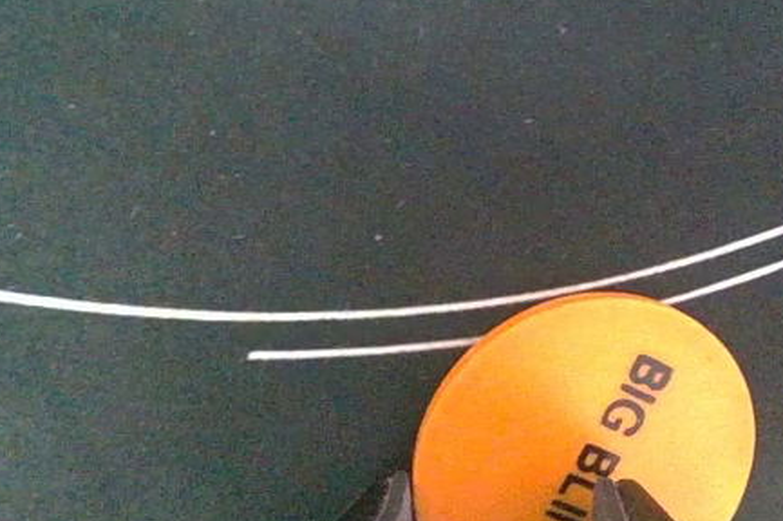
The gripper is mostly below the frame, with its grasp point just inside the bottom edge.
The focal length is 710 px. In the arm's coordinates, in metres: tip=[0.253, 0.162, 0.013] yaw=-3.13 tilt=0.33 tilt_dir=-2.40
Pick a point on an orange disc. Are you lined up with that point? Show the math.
Orange disc: pixel (606, 384)
Going straight down, the gripper lands at: (505, 516)
Offset right in the image: about 0.013 m
Offset up in the image: about 0.019 m
Image right, in the arm's axes = (cos(yaw), sin(yaw)) = (cos(-3.13), sin(-3.13)) = (-1.000, -0.012)
Image up, in the arm's axes = (-sin(yaw), cos(yaw)) = (0.012, -1.000)
Move = offset right * image right + offset up * image up = 0.013 * (-1.000, -0.012) + 0.019 * (0.012, -1.000) = (-0.013, -0.019) m
New position = tip + move = (0.253, 0.162) + (-0.013, -0.019) = (0.240, 0.143) m
Distance to move = sqrt((-0.013)^2 + (-0.019)^2) = 0.023 m
Lined up (within 0.02 m)? 0.023 >= 0.02, so no
